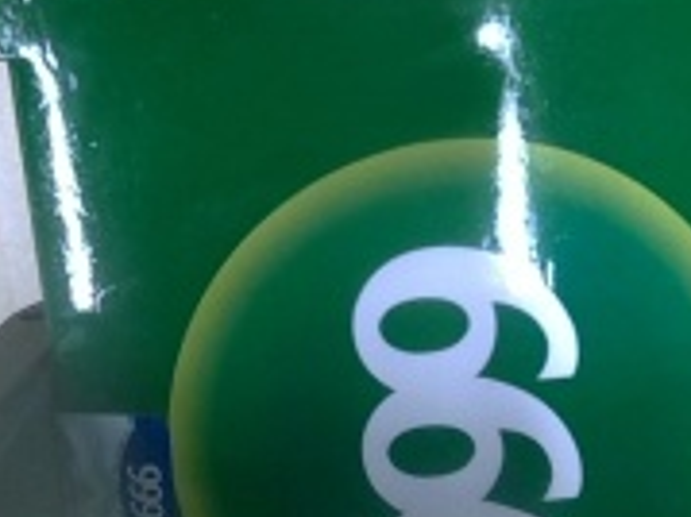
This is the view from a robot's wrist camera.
Pixel (461, 445) from pixel (28, 407), distance?
(A) 3.9 cm
(B) 2.5 cm
(C) 1.0 cm
(D) 1.5 cm
(A) 3.9 cm
What is the distance between the camera and pixel (445, 194)?
(A) 7.3 cm
(B) 5.0 cm
(A) 7.3 cm
Are the camera and pixel (156, 28) less than 20 cm apart?
(A) Yes
(B) No
(A) Yes
Could you estimate how far pixel (453, 260) is from the camera?
(A) 14.7 cm
(B) 10.4 cm
(C) 20.7 cm
(D) 7.4 cm
(D) 7.4 cm
What depth does the camera see pixel (461, 445) at?
(A) 4.2 cm
(B) 7.6 cm
(B) 7.6 cm
Tell me the distance between the camera and pixel (538, 283).
(A) 7.4 cm
(B) 3.5 cm
(C) 1.7 cm
(D) 15.4 cm
(A) 7.4 cm
